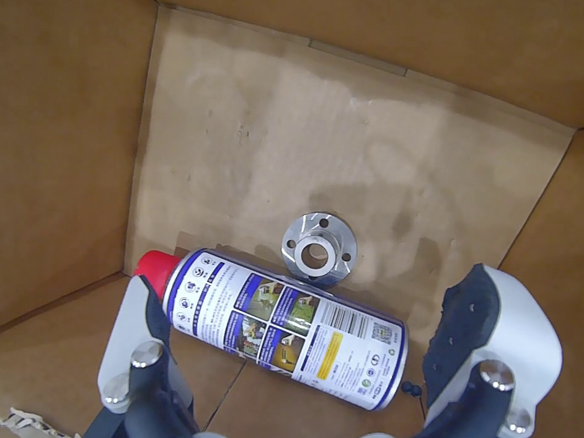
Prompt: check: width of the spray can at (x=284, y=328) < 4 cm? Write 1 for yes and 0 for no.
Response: 0

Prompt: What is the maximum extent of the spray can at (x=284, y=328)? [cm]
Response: Roughly 15.9 cm.

